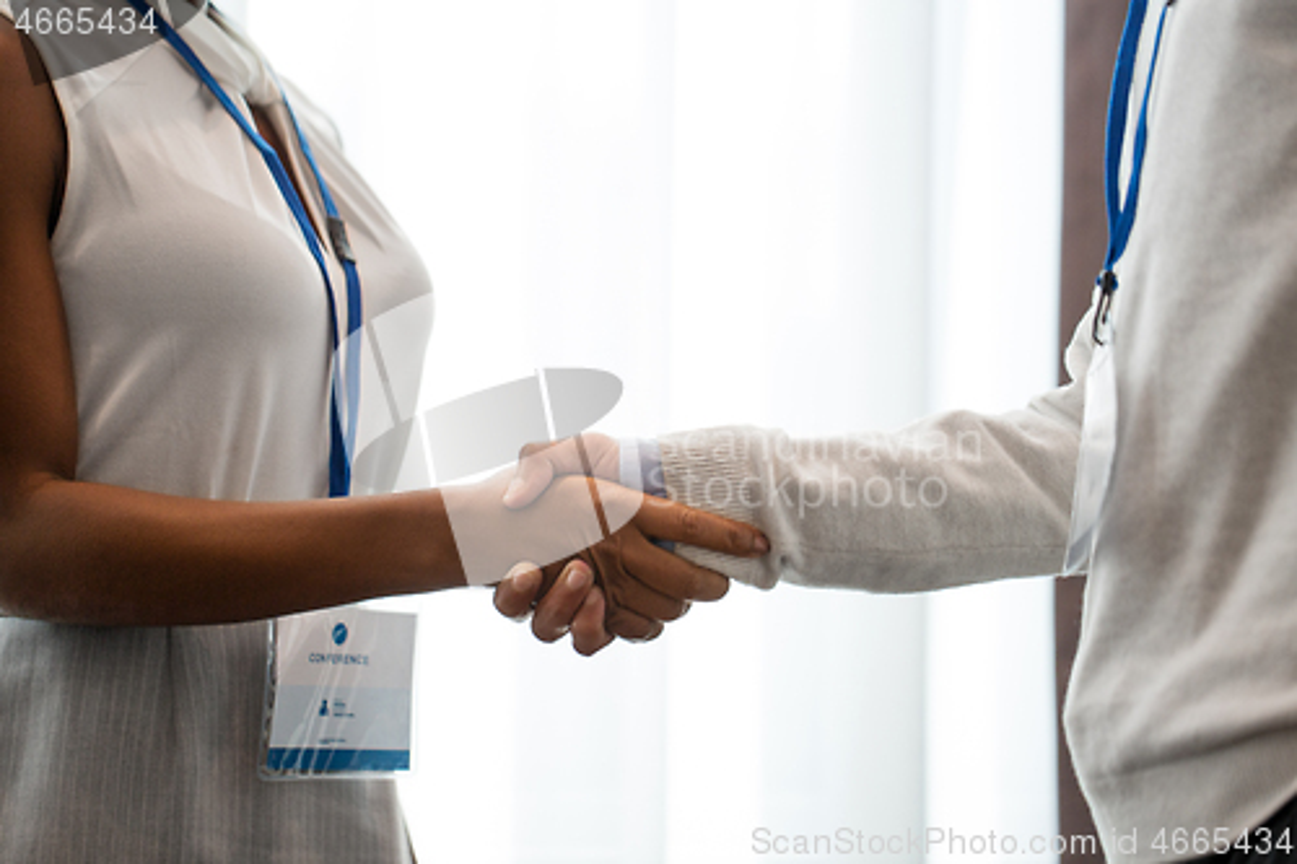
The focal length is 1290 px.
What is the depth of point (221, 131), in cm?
74.8
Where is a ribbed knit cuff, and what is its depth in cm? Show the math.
Location: (717, 491)
Edges: (696, 432), (758, 587)
Size in the image = √((758 − 696)² + (587 − 432)²) = 167 px
Real size ≈ 9.9 cm
Distance = focal length × real size / size in the image = 1290 × 9.9 / 167 = 76.5 cm
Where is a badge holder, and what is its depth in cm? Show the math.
Location: (1095, 439)
Edges: (1080, 572), (1108, 286)
Size in the image = √((1108 − 1080)² + (572 − 286)²) = 287 px
Real size ≈ 14.1 cm
Distance = focal length × real size / size in the image = 1290 × 14.1 / 287 = 63.4 cm
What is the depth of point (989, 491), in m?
0.732
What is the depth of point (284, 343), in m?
0.705
